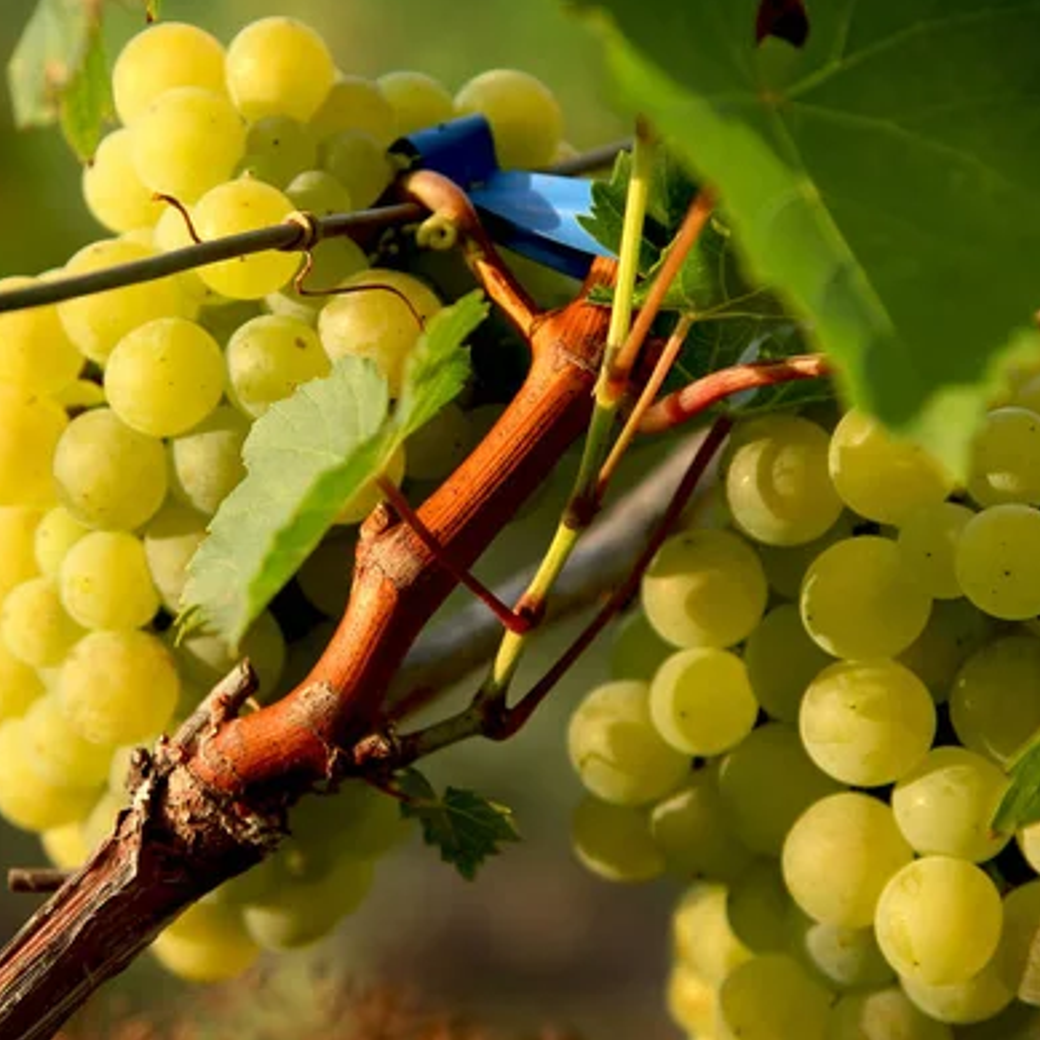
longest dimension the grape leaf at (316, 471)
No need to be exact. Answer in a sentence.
The span of the grape leaf at (316, 471) along its longest direction is 5 cm.
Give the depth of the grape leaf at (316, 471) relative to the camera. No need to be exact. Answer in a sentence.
The grape leaf at (316, 471) lies at roughly 29 cm from the camera.
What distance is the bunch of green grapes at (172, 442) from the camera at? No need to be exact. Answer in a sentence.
The camera depth at the bunch of green grapes at (172, 442) is 36 cm.
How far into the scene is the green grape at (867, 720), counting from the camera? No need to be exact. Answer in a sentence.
From where the picture was taken, the green grape at (867, 720) is about 34 cm away.
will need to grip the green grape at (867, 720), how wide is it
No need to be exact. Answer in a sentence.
For the green grape at (867, 720), the width is 2 cm.
